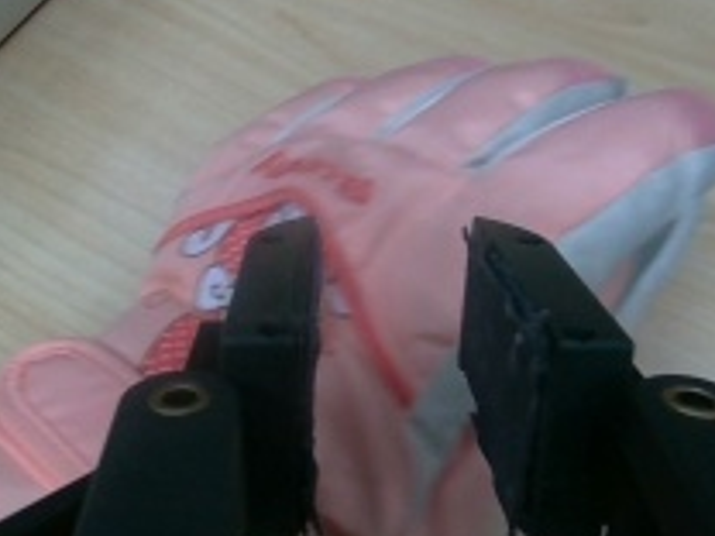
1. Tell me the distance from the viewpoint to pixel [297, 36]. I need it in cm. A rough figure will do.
28 centimeters from the camera.
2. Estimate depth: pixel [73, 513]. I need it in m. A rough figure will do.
Somewhere near 0.07 meters.
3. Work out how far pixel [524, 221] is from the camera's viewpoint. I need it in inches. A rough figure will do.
Its depth is about 6 inches.
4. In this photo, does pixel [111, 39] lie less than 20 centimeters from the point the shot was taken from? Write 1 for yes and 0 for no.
0
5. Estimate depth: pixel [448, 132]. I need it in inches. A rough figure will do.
I'd say 7 inches.
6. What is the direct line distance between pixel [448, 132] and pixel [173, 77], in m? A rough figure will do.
Straight line: 0.14 meters.
